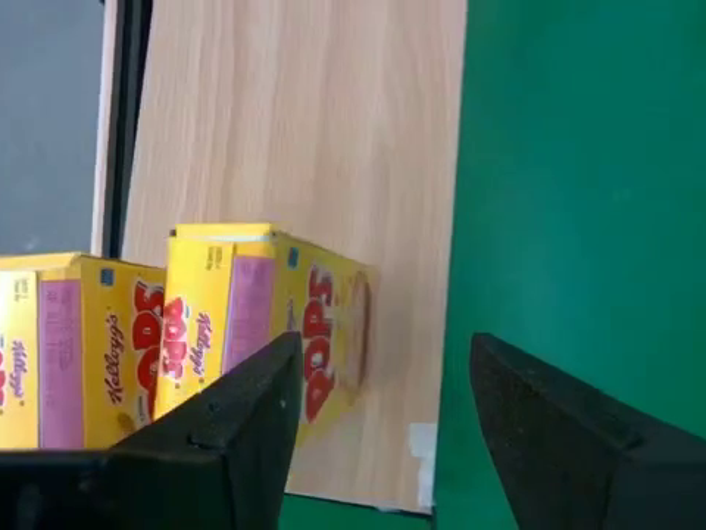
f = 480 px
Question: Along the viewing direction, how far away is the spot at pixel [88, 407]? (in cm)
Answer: 15.7 cm

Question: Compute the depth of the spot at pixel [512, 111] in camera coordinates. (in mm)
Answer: 309 mm

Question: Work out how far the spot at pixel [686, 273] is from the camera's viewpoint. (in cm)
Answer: 28.9 cm

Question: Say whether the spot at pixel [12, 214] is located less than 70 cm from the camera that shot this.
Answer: nope

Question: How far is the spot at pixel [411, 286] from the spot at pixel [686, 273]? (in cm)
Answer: 17.1 cm

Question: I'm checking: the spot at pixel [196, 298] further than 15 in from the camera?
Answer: nope

